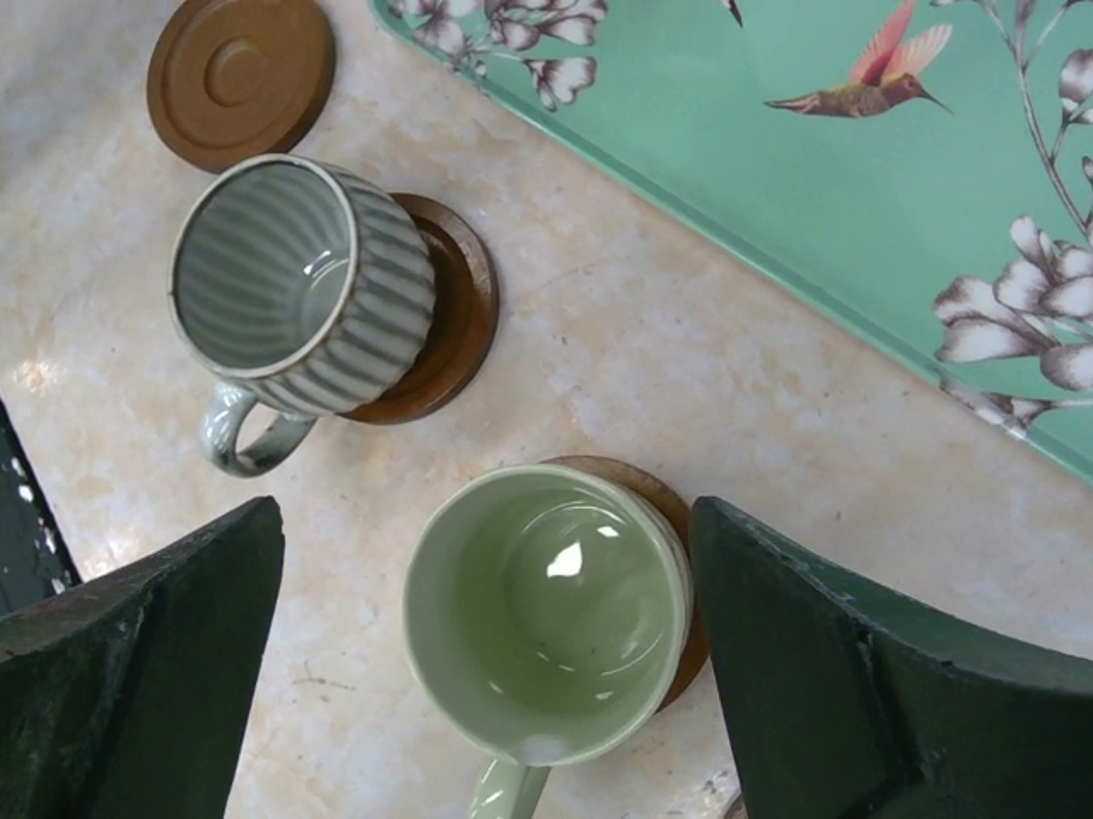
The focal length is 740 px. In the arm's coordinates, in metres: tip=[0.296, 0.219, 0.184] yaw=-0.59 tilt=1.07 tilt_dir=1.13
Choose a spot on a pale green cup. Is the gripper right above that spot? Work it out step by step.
Pale green cup: pixel (549, 580)
Where the gripper would land: (598, 534)
Gap right in the picture: about -0.021 m
Gap up in the picture: about -0.019 m
Picture right, in the arm's axes = (cos(yaw), sin(yaw)) = (cos(-0.59), sin(-0.59)) = (0.831, -0.556)
Picture up, in the arm's axes = (-sin(yaw), cos(yaw)) = (0.556, 0.831)
Move = gap right * picture right + gap up * picture up = -0.021 * (0.831, -0.556) + (-0.019) * (0.556, 0.831) = (-0.028, -0.004) m
Target = tip + move = (0.296, 0.219) + (-0.028, -0.004) = (0.268, 0.215) m
Length of the move = sqrt((-0.028)^2 + (-0.004)^2) = 0.028 m
Lined up (within 0.02 m)? 0.028 >= 0.02, so no
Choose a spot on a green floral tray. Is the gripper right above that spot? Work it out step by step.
Green floral tray: pixel (950, 157)
Where the gripper would land: (598, 534)
Gap right in the picture: about 0.142 m
Gap up in the picture: about 0.144 m
Picture right, in the arm's axes = (cos(yaw), sin(yaw)) = (cos(-0.59), sin(-0.59)) = (0.831, -0.556)
Picture up, in the arm's axes = (-sin(yaw), cos(yaw)) = (0.556, 0.831)
Move = gap right * picture right + gap up * picture up = 0.142 * (0.831, -0.556) + 0.144 * (0.556, 0.831) = (0.198, 0.041) m
Target = tip + move = (0.296, 0.219) + (0.198, 0.041) = (0.494, 0.260) m
Length of the move = sqrt(0.198^2 + 0.041^2) = 0.202 m
Lined up (within 0.02 m)? 0.202 >= 0.02, so no
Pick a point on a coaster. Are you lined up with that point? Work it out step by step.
Coaster: pixel (241, 67)
Where the gripper would land: (598, 534)
Gap right in the picture: about -0.184 m
Gap up in the picture: about 0.245 m
Picture right, in the arm's axes = (cos(yaw), sin(yaw)) = (cos(-0.59), sin(-0.59)) = (0.831, -0.556)
Picture up, in the arm's axes = (-sin(yaw), cos(yaw)) = (0.556, 0.831)
Move = gap right * picture right + gap up * picture up = -0.184 * (0.831, -0.556) + 0.245 * (0.556, 0.831) = (-0.017, 0.306) m
Target = tip + move = (0.296, 0.219) + (-0.017, 0.306) = (0.279, 0.525) m
Length of the move = sqrt((-0.017)^2 + 0.306^2) = 0.306 m
Lined up (within 0.02 m)? 0.306 >= 0.02, so no
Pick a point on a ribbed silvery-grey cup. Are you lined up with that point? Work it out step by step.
Ribbed silvery-grey cup: pixel (301, 280)
Where the gripper would land: (598, 534)
Gap right in the picture: about -0.133 m
Gap up in the picture: about 0.116 m
Picture right, in the arm's axes = (cos(yaw), sin(yaw)) = (cos(-0.59), sin(-0.59)) = (0.831, -0.556)
Picture up, in the arm's axes = (-sin(yaw), cos(yaw)) = (0.556, 0.831)
Move = gap right * picture right + gap up * picture up = -0.133 * (0.831, -0.556) + 0.116 * (0.556, 0.831) = (-0.046, 0.170) m
Target = tip + move = (0.296, 0.219) + (-0.046, 0.170) = (0.250, 0.389) m
Length of the move = sqrt((-0.046)^2 + 0.170^2) = 0.176 m
Lined up (within 0.02 m)? 0.176 >= 0.02, so no
